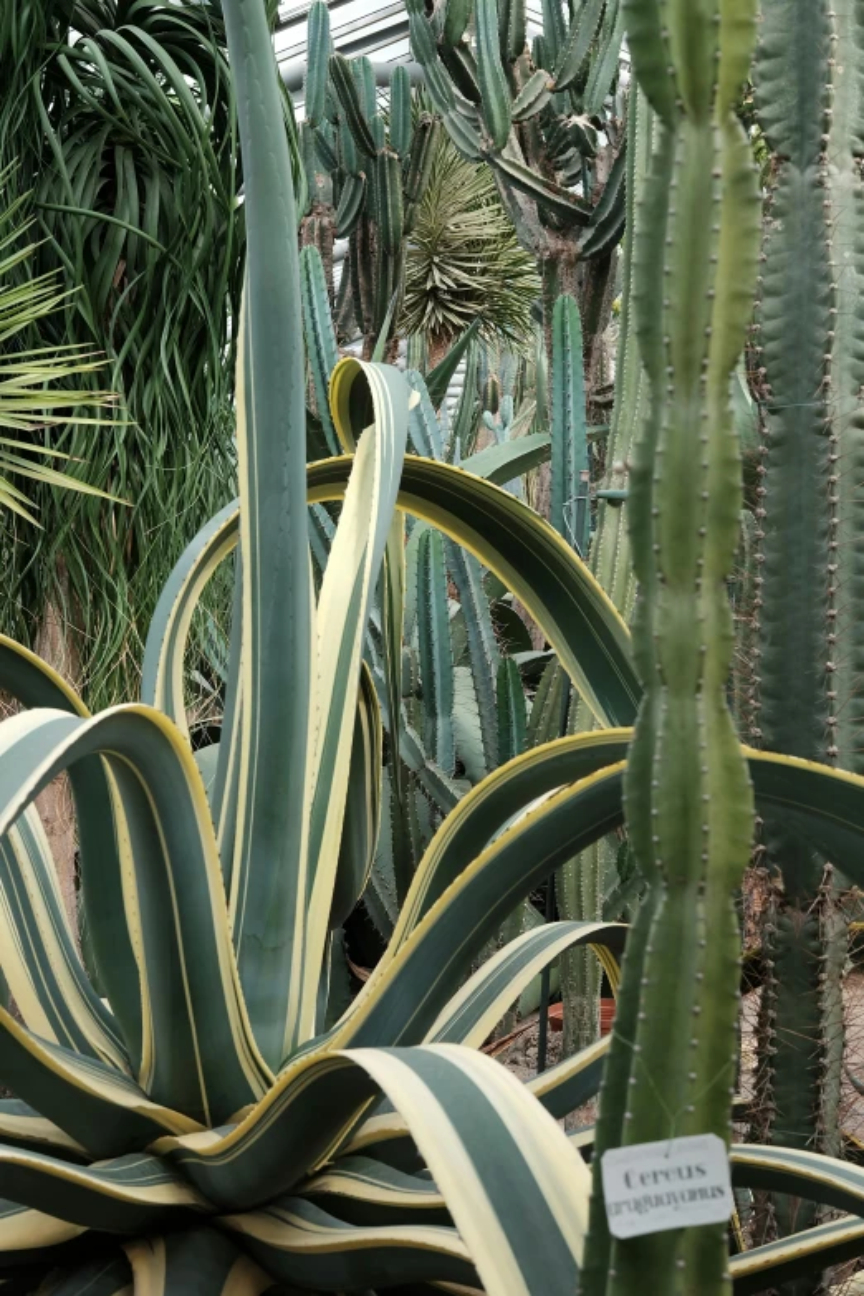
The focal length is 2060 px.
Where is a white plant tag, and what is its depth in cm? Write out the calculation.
Location: (666, 1185)
Edges: (604, 1197), (727, 1172)
Apparent size = sqrt((727 - 604)^2 + (1197 - 1172)^2) = 126 px
Actual size ≈ 8.3 cm
Distance from the camera = focal length * actual size / apparent size = 2060 * 8.3 / 126 = 135.7 cm
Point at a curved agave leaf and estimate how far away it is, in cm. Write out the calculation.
Location: (459, 518)
Edges: (187, 552), (604, 595)
Apparent size = sqrt((604 - 187)^2 + (595 - 552)^2) = 419 px
Actual size ≈ 42.8 cm
Distance from the camera = focal length * actual size / apparent size = 2060 * 42.8 / 419 = 210.4 cm
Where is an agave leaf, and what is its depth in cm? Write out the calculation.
Location: (513, 979)
Edges: (427, 1038), (614, 924)
Apparent size = sqrt((614 - 427)^2 + (1038 - 924)^2) = 219 px
Actual size ≈ 20.3 cm
Distance from the camera = focal length * actual size / apparent size = 2060 * 20.3 / 219 = 190.9 cm
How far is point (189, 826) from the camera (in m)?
1.765
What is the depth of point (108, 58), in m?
3.050
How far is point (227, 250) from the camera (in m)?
3.077
